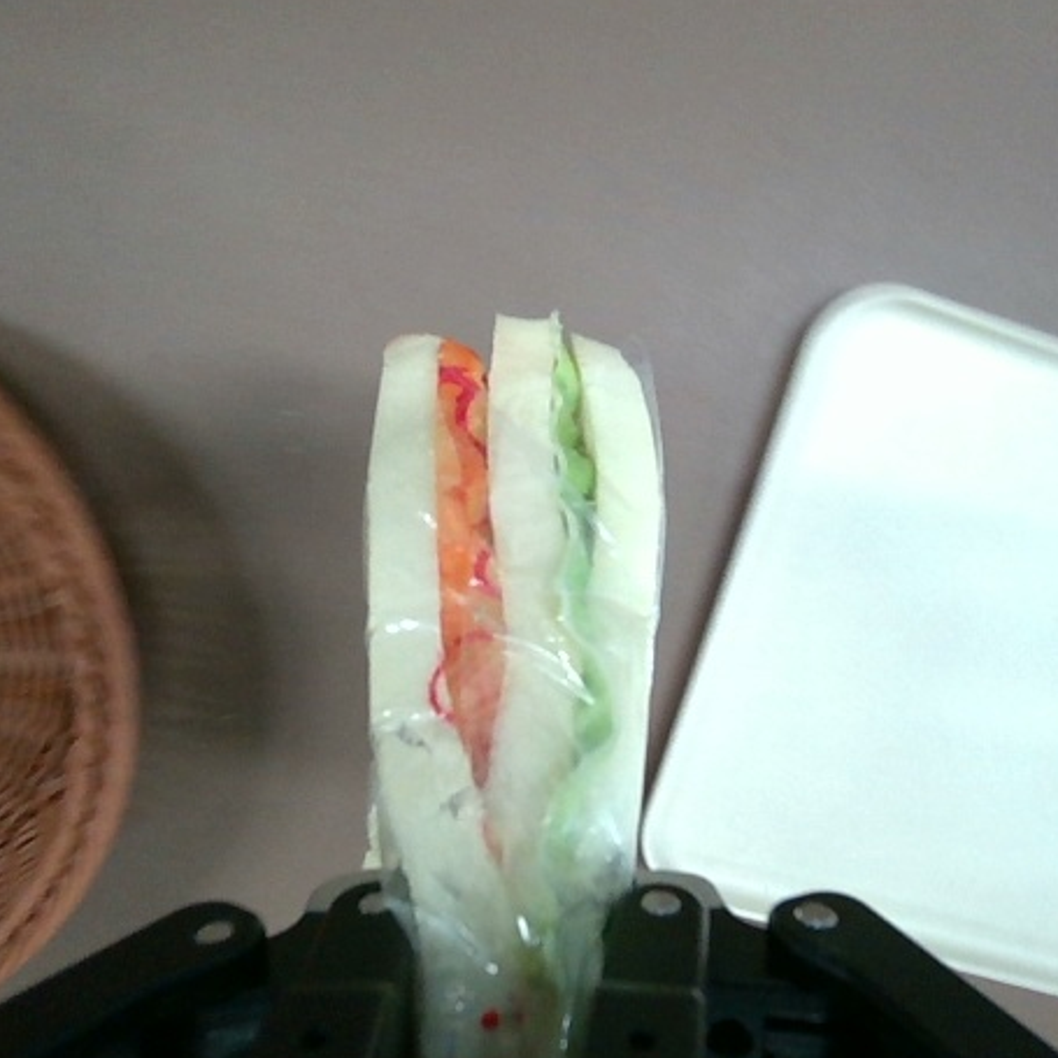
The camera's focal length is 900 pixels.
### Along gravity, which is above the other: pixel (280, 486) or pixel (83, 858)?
Pixel (83, 858).

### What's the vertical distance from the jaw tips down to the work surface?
About 20.7 centimeters.

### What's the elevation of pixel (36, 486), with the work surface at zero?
About 5.7 centimeters.

